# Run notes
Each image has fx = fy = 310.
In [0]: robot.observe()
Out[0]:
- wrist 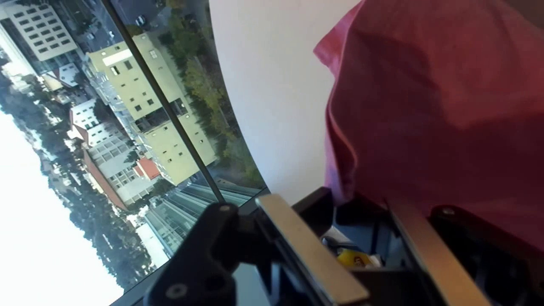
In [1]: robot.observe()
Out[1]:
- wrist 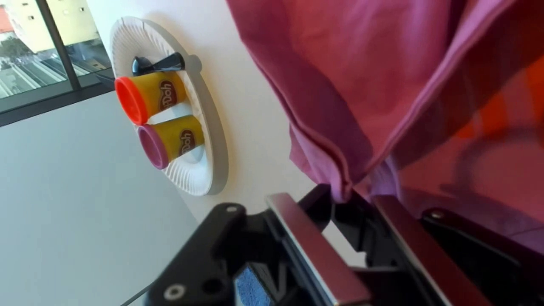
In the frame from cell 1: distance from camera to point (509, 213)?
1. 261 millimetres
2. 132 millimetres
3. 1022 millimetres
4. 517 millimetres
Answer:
2
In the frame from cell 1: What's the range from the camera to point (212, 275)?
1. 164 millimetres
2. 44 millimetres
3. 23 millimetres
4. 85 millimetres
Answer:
4
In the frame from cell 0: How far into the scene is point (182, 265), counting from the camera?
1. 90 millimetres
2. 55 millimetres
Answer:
1
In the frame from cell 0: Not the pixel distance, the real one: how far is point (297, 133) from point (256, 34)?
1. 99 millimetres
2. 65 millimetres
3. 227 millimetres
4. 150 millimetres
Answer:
4
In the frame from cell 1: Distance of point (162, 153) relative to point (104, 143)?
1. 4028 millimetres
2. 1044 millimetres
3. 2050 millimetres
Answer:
2
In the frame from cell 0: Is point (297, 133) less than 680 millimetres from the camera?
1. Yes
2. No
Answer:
1
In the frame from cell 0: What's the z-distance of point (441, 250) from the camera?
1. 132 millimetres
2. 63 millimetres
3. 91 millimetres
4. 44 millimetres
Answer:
3
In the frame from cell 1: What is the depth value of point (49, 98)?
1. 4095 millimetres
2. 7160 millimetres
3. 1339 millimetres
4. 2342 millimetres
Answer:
3
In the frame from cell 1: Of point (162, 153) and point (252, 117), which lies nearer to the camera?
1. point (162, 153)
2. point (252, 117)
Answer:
2
